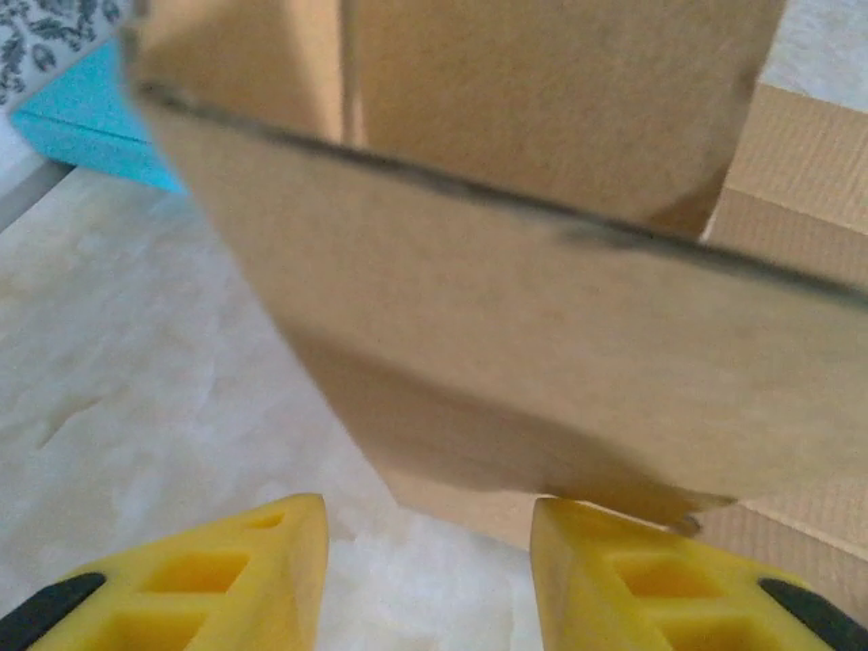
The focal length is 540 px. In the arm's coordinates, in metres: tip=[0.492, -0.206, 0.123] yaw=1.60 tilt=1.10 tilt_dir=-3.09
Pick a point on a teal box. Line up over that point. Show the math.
Teal box: pixel (79, 121)
Spot straight below the gripper: (441, 620)
Gap right in the picture ≈ -0.199 m
Gap up in the picture ≈ 0.240 m
Picture right, in the arm's axes = (cos(yaw), sin(yaw)) = (cos(1.60), sin(1.60)) = (-0.029, 1.000)
Picture up, in the arm's axes = (-sin(yaw), cos(yaw)) = (-1.000, -0.029)
Move = gap right * picture right + gap up * picture up = -0.199 * (-0.029, 1.000) + 0.240 * (-1.000, -0.029) = (-0.234, -0.206) m
Target = tip + move = (0.492, -0.206) + (-0.234, -0.206) = (0.258, -0.412) m
Length of the move = sqrt((-0.234)^2 + (-0.206)^2) = 0.312 m
Lined up before moving (within 0.02 m)? 0.312 >= 0.02, so no
